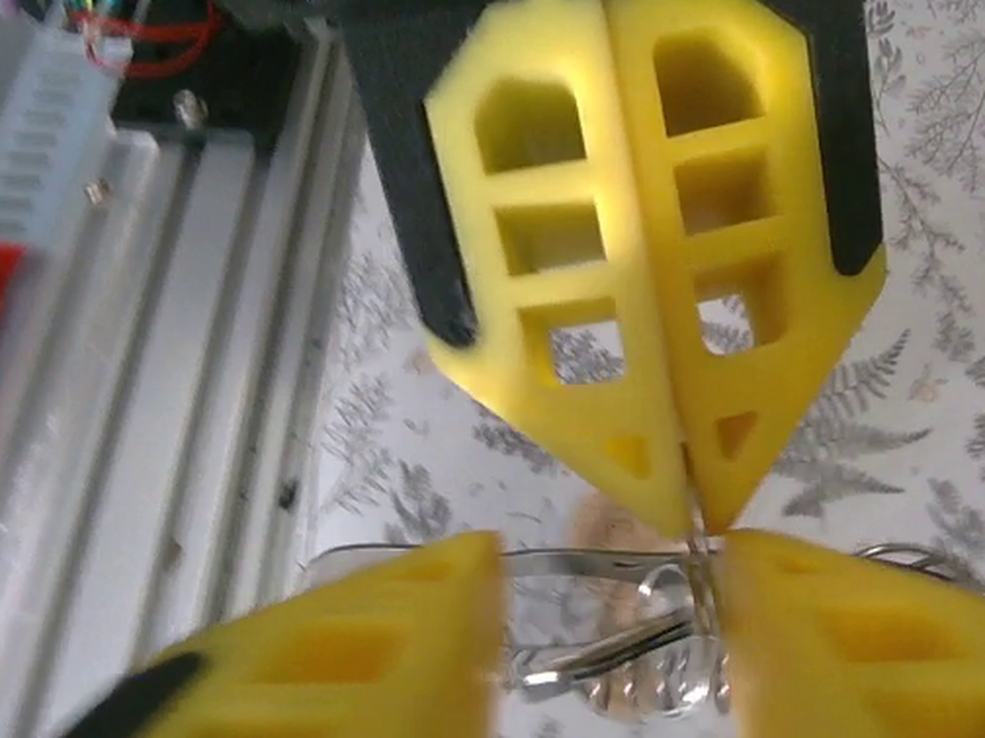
- distance, fingertips to the keys near (620,656): 0.184m
